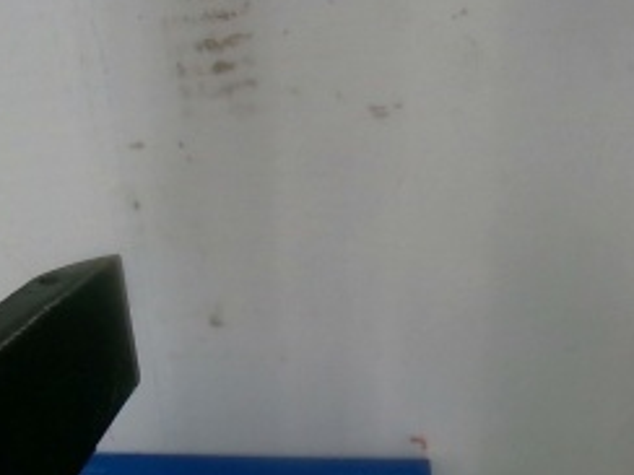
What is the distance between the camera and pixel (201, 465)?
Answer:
32.8 centimeters, roughly.
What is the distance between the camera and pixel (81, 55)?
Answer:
29.2 centimeters, roughly.
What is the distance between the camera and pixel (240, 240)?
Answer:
30.4 centimeters, roughly.
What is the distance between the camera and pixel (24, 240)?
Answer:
31.9 centimeters, roughly.
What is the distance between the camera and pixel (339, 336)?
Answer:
31.0 centimeters, roughly.
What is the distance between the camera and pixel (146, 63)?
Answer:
28.9 centimeters, roughly.
